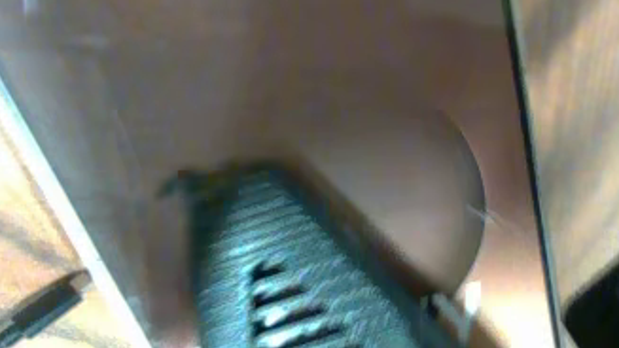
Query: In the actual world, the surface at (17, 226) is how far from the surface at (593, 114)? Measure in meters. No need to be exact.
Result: It's about 0.29 m.
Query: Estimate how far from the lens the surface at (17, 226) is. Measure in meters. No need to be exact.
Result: I'd estimate 0.24 m.
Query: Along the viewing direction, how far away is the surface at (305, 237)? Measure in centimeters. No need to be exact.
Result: Approximately 9 cm.
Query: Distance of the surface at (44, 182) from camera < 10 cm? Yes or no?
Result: no
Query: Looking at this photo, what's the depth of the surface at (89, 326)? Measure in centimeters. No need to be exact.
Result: Approximately 28 cm.
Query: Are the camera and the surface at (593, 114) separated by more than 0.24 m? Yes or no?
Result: yes
